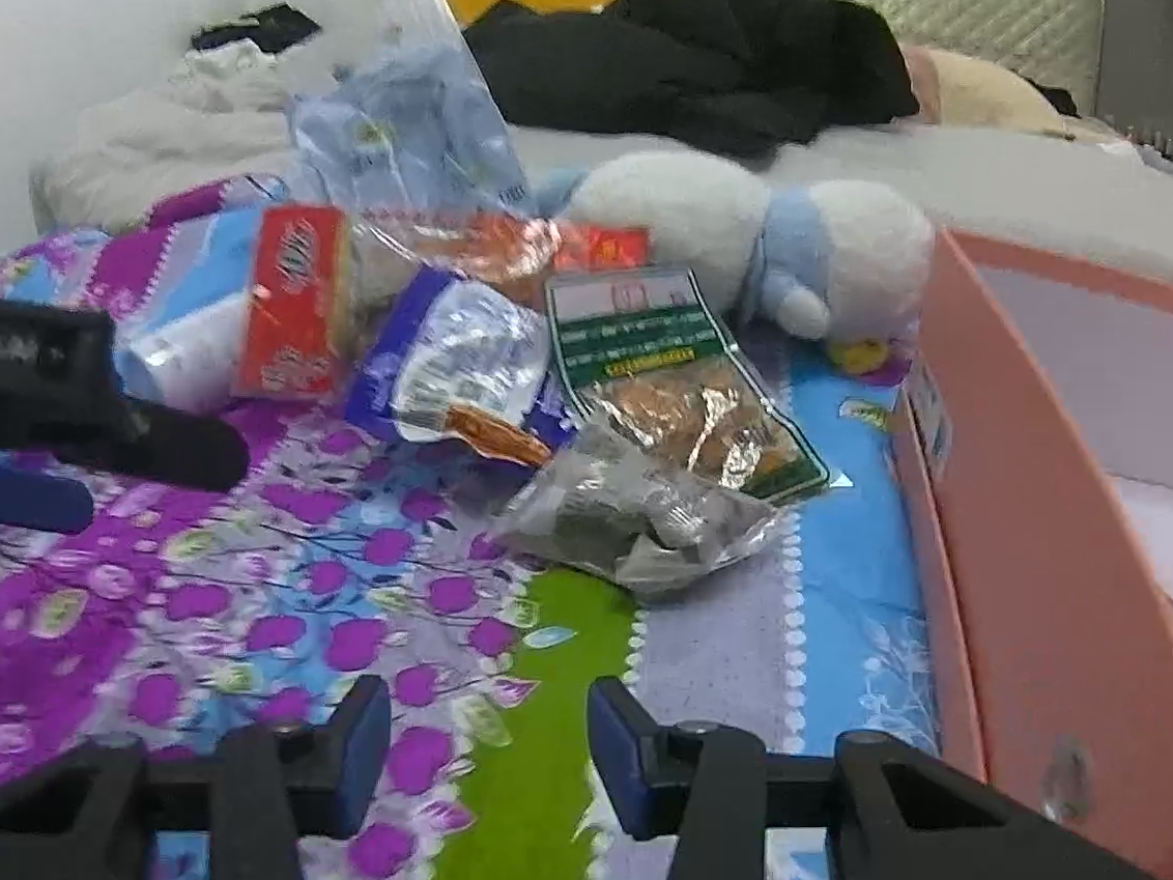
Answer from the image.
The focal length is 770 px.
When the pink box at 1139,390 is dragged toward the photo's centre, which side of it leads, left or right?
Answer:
left
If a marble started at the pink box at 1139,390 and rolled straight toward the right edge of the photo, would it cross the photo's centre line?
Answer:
no
